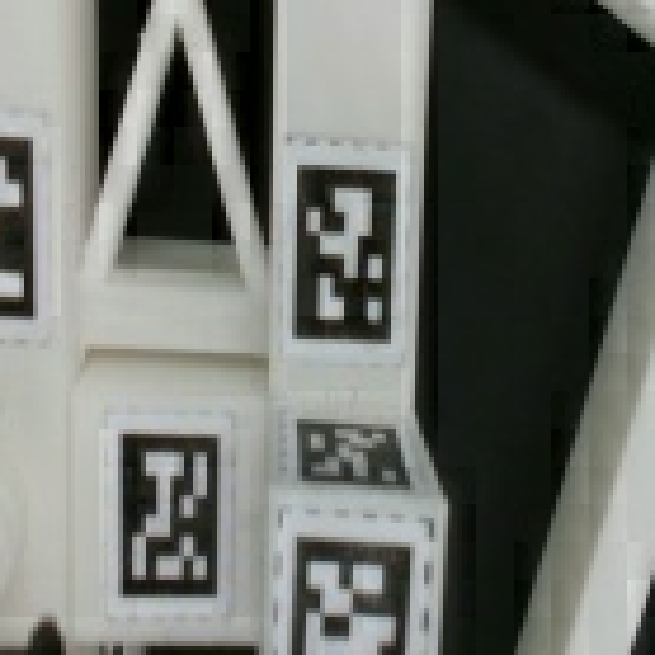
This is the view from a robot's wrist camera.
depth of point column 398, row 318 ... 15.0 cm
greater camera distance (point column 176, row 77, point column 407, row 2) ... Point column 176, row 77
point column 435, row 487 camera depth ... 13.0 cm
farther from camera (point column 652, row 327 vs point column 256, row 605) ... Point column 652, row 327
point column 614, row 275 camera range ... 25.6 cm
